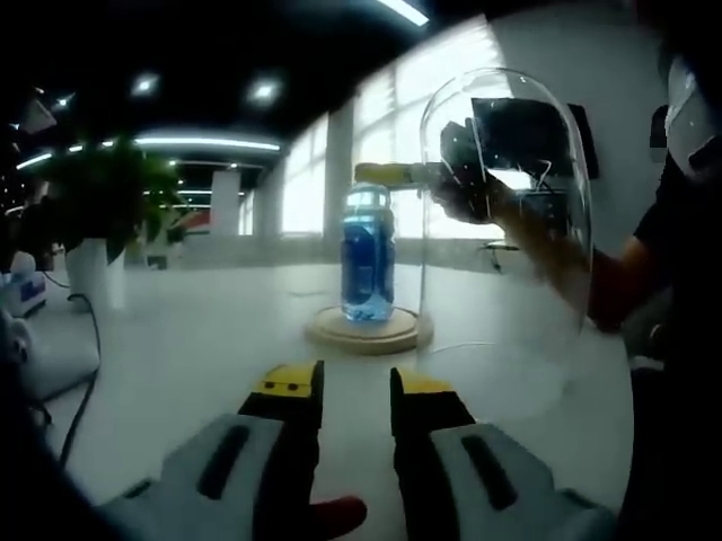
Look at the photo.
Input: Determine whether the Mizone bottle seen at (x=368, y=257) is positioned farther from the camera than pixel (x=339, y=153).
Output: No
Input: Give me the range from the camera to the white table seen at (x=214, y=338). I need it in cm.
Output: The distance between the lens and the white table seen at (x=214, y=338) is 27.9 centimeters.
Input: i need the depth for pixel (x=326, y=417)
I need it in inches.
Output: The z-distance from the camera to pixel (x=326, y=417) is 6.0 inches.
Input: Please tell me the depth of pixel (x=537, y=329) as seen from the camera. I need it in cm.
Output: The z-distance from the camera to pixel (x=537, y=329) is 30.1 centimeters.
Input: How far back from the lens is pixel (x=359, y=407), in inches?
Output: Pixel (x=359, y=407) is at a depth of 6.6 inches.
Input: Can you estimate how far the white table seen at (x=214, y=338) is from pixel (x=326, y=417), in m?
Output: The actual distance between pixel (x=326, y=417) and the white table seen at (x=214, y=338) is close to 0.225 meters.
